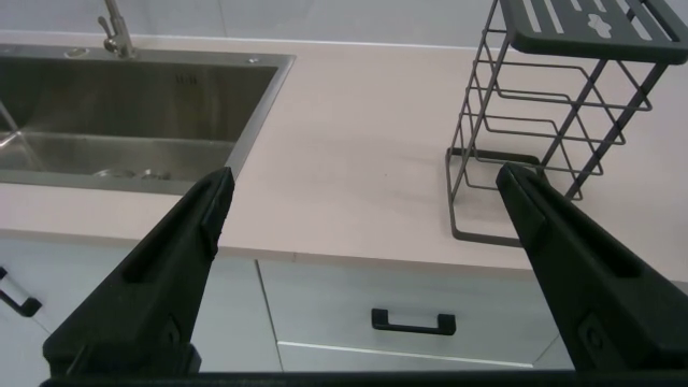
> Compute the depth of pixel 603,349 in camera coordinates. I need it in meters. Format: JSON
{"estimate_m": 0.076}
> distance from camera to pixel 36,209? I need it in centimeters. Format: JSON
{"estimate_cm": 35.6}
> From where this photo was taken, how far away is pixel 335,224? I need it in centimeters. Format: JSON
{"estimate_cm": 34.6}
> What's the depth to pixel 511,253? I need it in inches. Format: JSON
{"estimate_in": 12.7}
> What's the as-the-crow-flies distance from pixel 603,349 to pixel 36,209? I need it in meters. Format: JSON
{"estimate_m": 0.466}
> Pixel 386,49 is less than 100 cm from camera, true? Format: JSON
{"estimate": true}
